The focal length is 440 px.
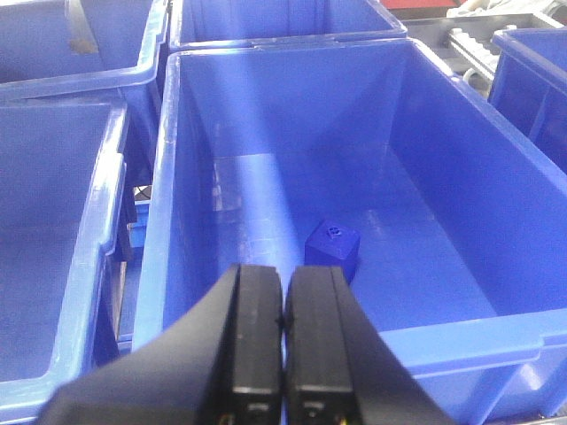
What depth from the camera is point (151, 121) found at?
53.4cm

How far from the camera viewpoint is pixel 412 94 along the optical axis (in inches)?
24.05

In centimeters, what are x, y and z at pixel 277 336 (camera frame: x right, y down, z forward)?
(0.1, 3.0, 9.3)

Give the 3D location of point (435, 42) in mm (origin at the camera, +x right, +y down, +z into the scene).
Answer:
(403, -377, 1099)

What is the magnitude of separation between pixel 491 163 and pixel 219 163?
0.379m

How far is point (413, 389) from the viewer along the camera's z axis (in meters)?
0.073

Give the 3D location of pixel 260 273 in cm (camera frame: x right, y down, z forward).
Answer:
(-0.4, 2.2, 11.9)

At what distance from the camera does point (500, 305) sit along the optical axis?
449 mm

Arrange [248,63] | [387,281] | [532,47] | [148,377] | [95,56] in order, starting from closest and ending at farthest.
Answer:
[148,377], [387,281], [248,63], [532,47], [95,56]

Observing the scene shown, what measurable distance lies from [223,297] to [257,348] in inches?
0.63

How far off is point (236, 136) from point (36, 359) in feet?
1.261

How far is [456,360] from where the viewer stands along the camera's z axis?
0.251 metres

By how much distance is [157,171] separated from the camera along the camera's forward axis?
0.385 metres

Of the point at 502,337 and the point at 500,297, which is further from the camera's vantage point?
the point at 500,297

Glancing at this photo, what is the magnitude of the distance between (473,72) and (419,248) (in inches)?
24.51

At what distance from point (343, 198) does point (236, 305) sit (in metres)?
0.517

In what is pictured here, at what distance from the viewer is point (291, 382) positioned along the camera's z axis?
0.080 meters

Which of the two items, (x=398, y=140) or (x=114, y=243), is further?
(x=398, y=140)

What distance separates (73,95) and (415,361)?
43.9cm

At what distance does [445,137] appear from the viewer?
0.531 meters

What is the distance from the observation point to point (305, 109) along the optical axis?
2.140 ft

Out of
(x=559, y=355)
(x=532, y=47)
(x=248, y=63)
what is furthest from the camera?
(x=532, y=47)

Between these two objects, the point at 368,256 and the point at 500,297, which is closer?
the point at 500,297
